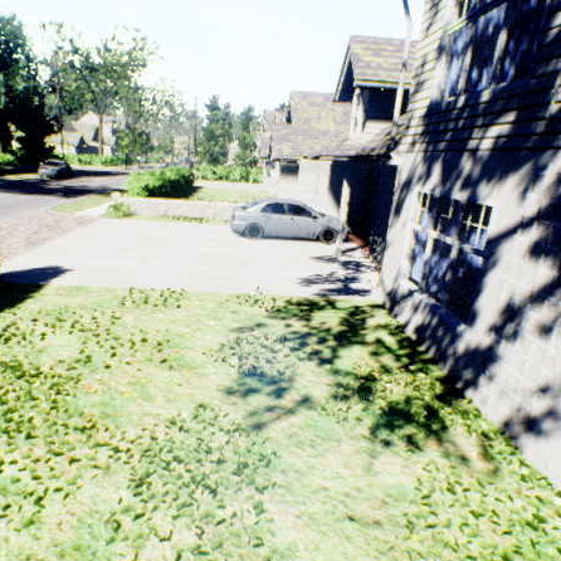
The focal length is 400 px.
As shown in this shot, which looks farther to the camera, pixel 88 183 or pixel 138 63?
pixel 138 63

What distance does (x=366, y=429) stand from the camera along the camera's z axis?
17.0 ft

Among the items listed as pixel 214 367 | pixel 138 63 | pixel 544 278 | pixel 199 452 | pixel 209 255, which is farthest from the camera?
pixel 138 63

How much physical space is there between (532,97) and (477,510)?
480cm

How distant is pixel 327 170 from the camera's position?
1013 inches

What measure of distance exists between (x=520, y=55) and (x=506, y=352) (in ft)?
13.6

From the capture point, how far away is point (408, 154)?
8.85 meters

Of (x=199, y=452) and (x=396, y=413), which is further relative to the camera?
(x=396, y=413)

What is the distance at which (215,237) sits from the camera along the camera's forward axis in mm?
16338

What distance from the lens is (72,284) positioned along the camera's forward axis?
372 inches

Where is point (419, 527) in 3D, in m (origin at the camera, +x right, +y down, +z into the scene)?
(1.30, 2.33, 3.84)

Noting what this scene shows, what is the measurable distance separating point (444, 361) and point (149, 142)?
82.8m

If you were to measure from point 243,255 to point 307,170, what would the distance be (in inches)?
544

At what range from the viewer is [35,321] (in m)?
7.34

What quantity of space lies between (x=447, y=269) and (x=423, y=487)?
419 centimetres

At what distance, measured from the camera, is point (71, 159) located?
64.1 m

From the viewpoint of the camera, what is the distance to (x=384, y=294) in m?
9.80

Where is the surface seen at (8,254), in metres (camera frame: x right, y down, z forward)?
(-8.08, -0.76, 11.50)

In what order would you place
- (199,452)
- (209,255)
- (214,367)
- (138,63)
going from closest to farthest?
(199,452) → (214,367) → (209,255) → (138,63)

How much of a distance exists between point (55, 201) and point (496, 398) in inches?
969

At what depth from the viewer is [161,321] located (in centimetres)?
787

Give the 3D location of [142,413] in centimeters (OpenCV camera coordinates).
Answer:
(-178, 171, 506)
